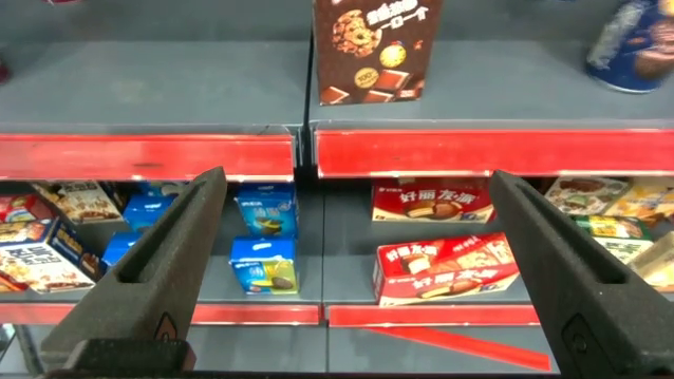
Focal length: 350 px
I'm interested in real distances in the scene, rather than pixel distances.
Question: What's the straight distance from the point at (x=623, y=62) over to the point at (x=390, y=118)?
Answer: 8.6 in

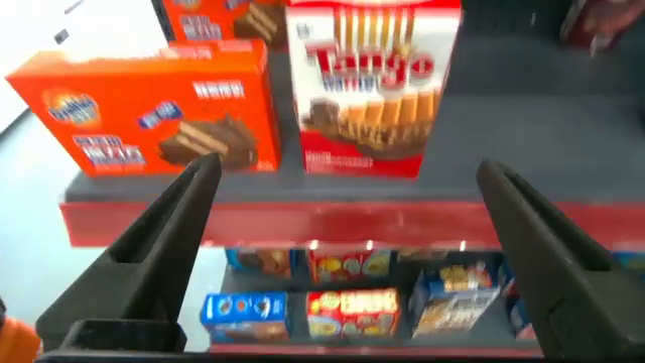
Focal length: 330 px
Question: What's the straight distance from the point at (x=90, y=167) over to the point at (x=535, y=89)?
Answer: 18.5 in

